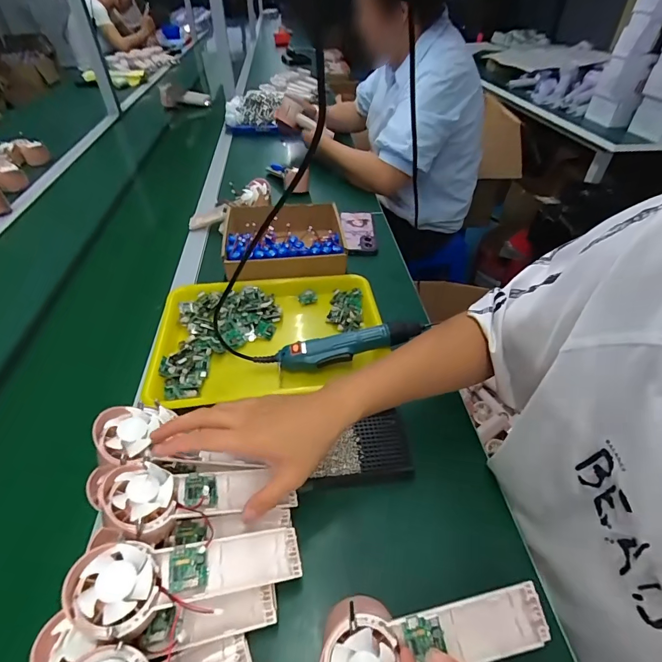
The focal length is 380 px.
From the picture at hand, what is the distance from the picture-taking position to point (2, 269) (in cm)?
110.3

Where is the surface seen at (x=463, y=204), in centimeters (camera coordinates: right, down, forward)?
(39.7, -37.9, 114.6)

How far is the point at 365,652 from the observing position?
280 millimetres

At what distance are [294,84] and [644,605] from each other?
186.1 cm

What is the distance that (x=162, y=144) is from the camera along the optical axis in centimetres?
141.9

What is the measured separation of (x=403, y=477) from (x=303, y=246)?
16.14 inches

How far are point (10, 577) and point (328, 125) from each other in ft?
4.500

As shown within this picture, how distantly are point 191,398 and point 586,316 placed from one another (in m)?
0.429

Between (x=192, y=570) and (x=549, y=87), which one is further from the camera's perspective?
(x=549, y=87)

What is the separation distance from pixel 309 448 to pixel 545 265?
0.979ft

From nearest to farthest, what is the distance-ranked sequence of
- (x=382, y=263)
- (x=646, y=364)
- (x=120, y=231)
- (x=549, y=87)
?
(x=646, y=364), (x=382, y=263), (x=120, y=231), (x=549, y=87)

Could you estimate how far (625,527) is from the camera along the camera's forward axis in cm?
25.9

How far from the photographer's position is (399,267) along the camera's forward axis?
0.763 metres

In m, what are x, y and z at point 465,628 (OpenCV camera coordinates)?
(0.107, 0.236, 0.303)

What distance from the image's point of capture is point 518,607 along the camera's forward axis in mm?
309

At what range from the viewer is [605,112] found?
1319 mm

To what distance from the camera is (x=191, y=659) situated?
312mm

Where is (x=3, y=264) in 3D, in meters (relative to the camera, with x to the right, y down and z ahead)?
(-0.943, -0.190, 1.100)

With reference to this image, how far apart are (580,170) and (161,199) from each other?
2100mm

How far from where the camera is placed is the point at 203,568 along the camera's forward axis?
12.50 inches

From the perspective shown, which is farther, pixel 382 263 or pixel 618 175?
pixel 618 175

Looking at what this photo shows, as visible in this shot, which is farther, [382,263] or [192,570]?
[382,263]

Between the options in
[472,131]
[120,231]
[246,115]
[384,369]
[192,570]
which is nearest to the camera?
[192,570]
